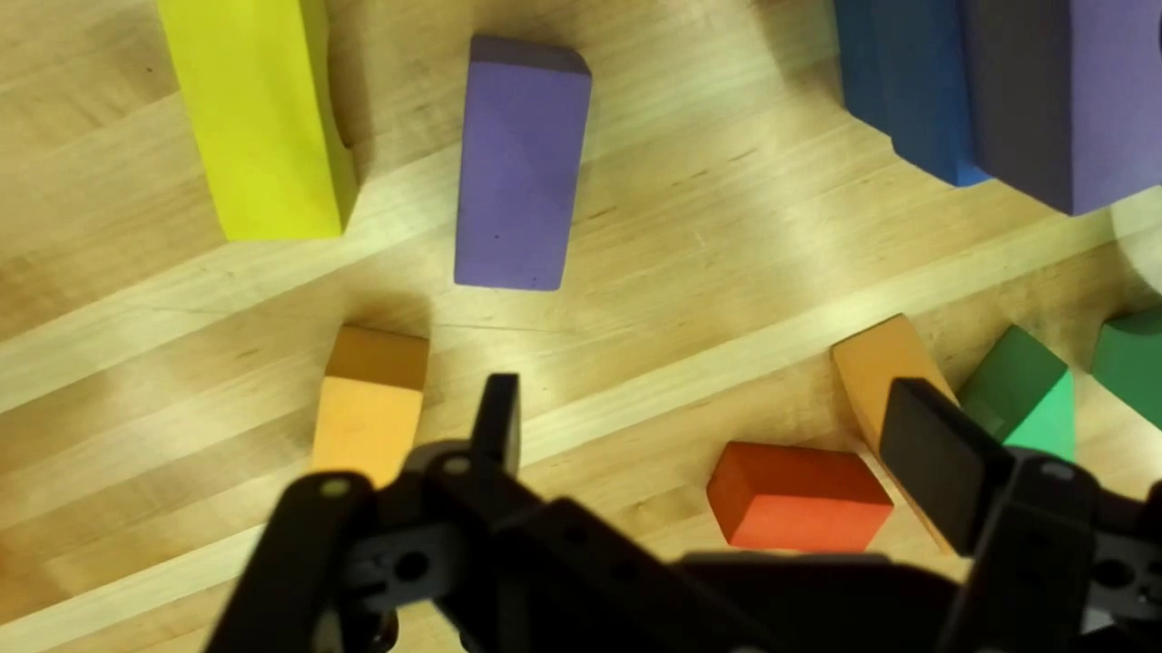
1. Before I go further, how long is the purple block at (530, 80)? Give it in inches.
The estimate for the length of the purple block at (530, 80) is 3.1 in.
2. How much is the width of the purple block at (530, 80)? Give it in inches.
The span of the purple block at (530, 80) from edge to edge is 1.5 in.
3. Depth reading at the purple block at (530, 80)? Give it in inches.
The range from the camera to the purple block at (530, 80) is 7.8 in.
